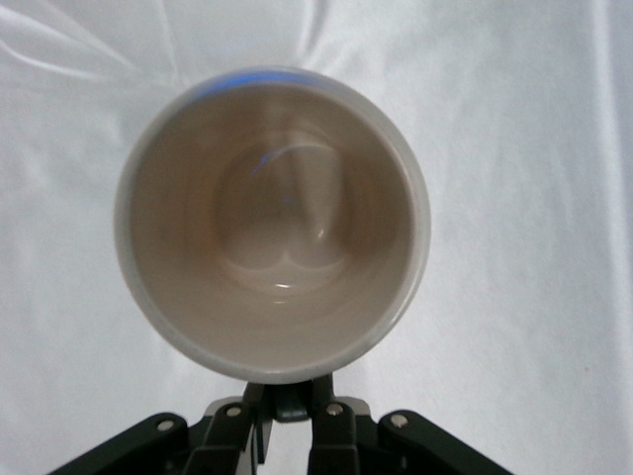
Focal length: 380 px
Tell me the distance from the viewpoint to pixel 122,387. 28.6 cm
What depth would a depth sensor at the camera report for pixel 35,173? 27.2 cm
Does pixel 200,458 appear closer to the camera than the mug at 272,223 in this picture? Yep
